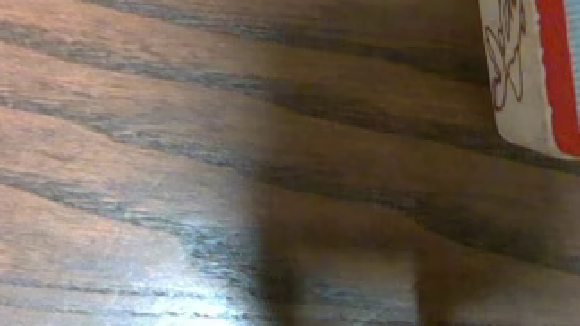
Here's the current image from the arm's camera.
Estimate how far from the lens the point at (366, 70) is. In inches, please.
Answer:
The depth is 4.0 inches.
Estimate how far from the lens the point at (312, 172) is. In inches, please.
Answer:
The depth is 4.2 inches.
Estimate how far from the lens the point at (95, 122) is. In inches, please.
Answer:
The depth is 4.3 inches.
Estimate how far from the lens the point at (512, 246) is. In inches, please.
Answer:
The depth is 4.0 inches.
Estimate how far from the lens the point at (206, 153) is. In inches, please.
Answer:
The depth is 4.2 inches.
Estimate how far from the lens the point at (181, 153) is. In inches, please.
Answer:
The depth is 4.3 inches.
